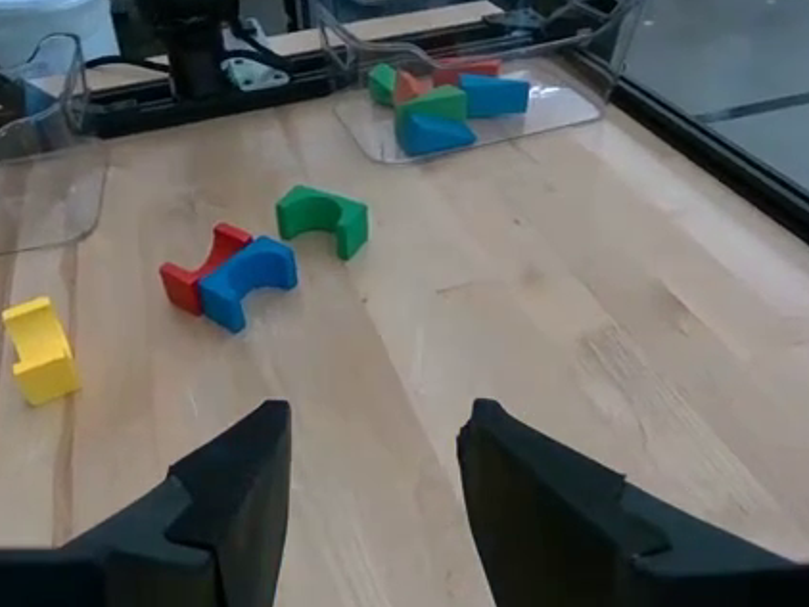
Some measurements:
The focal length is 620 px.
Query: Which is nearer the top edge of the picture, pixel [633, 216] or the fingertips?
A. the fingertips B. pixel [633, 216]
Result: B
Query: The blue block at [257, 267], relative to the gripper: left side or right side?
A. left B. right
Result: A
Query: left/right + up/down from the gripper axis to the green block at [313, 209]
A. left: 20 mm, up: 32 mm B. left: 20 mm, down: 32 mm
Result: B
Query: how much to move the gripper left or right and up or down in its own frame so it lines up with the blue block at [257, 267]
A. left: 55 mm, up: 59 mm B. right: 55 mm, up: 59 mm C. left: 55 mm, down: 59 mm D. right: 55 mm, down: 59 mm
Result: C
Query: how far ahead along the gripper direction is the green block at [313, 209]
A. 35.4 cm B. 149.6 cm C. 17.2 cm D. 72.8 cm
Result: A
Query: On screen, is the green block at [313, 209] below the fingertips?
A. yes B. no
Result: B
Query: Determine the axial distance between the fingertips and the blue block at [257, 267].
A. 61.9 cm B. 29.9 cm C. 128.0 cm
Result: B
